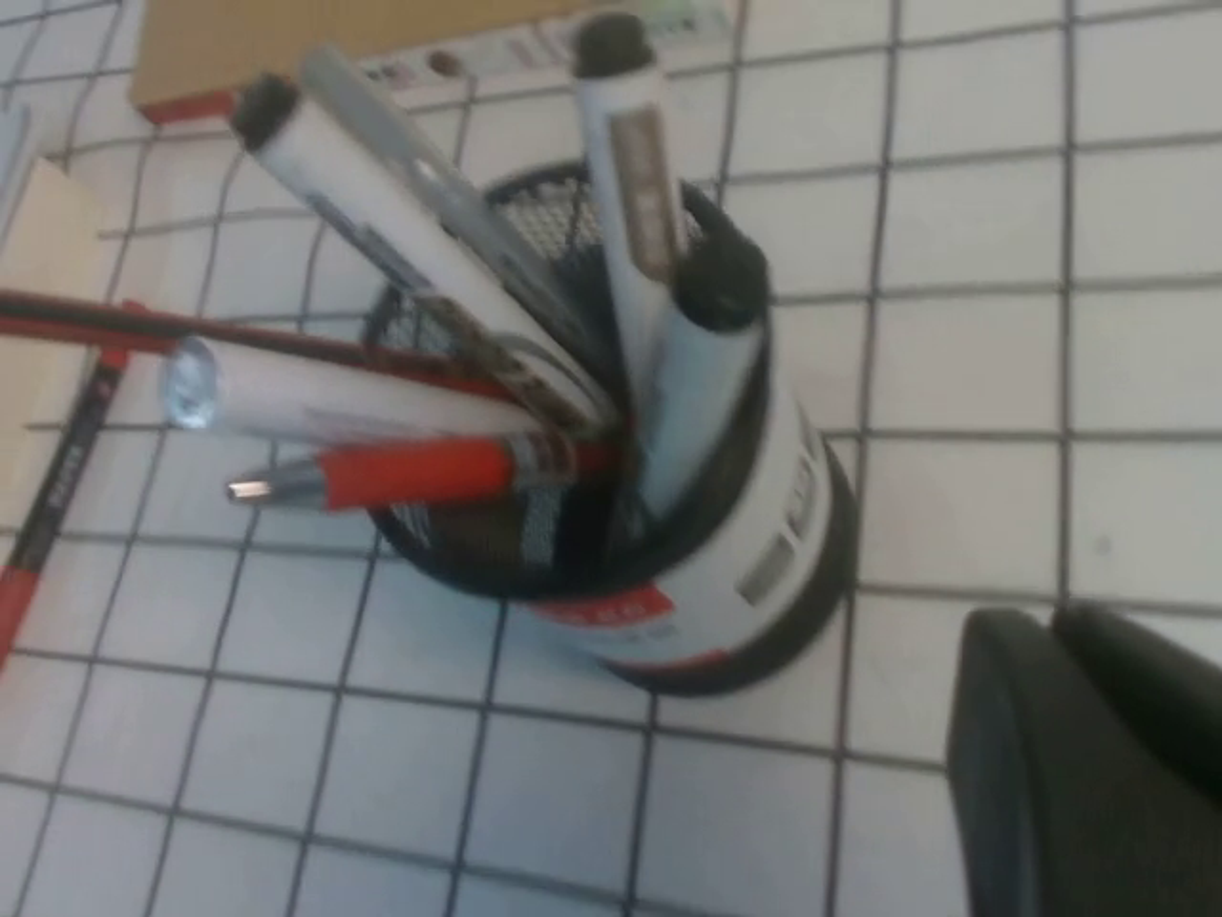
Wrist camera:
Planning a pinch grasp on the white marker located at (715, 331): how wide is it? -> 14 millimeters
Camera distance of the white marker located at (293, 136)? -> 210 millimeters
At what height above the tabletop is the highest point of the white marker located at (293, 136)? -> 147 millimeters
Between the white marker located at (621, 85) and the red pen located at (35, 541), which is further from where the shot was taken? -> the red pen
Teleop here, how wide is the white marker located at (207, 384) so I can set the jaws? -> 14 millimeters
